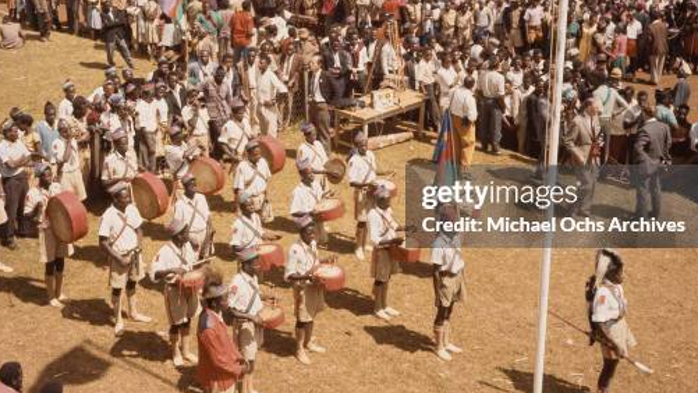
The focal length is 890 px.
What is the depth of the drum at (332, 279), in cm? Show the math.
Edges: (314, 277), (345, 277)
Real size ≈ 31.8 cm
Size in the image = 345 − 314 = 31 px
Distance = focal length × real size / size in the image = 890 × 31.8 / 31 = 913.0 cm
